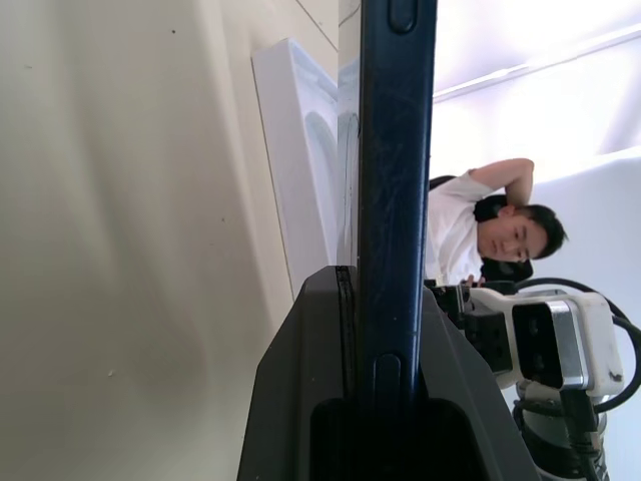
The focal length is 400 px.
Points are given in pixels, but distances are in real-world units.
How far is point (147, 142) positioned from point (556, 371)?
0.696ft

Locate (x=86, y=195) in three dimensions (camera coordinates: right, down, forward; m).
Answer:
(-0.071, -0.014, 0.118)

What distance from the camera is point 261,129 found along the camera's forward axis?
0.761 ft

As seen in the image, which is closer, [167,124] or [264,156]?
[167,124]

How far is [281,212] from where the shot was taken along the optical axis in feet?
0.761

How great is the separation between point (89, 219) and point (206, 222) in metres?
0.055

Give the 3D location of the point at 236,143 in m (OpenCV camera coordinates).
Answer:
(-0.043, -0.051, 0.202)

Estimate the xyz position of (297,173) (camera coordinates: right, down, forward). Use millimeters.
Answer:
(-13, -39, 227)

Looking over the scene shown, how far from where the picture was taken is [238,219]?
0.192 meters

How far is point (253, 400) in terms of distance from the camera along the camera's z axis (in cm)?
6.1

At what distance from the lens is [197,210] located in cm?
16.5

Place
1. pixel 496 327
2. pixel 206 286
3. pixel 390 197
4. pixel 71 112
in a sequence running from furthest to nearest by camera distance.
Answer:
pixel 496 327 > pixel 206 286 > pixel 71 112 > pixel 390 197

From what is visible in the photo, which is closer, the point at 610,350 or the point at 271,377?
the point at 271,377

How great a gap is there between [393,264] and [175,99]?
14.2 centimetres

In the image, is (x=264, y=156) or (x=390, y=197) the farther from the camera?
(x=264, y=156)

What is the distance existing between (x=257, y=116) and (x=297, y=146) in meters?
0.030

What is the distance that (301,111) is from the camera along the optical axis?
0.781 feet

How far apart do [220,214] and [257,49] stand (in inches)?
4.63

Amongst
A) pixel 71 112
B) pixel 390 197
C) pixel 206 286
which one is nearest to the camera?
pixel 390 197

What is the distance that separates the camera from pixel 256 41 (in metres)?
0.241

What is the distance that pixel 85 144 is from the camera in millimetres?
121

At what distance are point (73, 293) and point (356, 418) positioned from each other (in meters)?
0.090

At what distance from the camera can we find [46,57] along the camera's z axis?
0.370 feet
